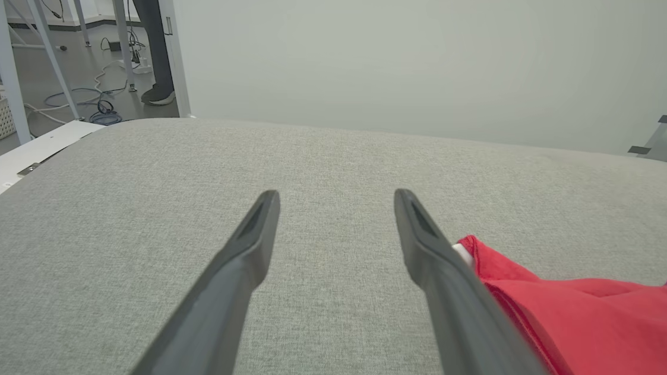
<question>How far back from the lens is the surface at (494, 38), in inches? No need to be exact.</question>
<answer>23 inches.</answer>
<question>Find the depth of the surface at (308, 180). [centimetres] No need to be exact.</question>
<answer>31 centimetres.</answer>
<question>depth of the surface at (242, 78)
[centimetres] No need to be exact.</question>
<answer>63 centimetres.</answer>
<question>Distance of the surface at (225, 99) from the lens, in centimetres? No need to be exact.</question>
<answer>66 centimetres.</answer>
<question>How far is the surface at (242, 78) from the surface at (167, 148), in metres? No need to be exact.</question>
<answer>0.34 metres.</answer>
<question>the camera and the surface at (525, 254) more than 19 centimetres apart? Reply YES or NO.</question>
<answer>YES.</answer>
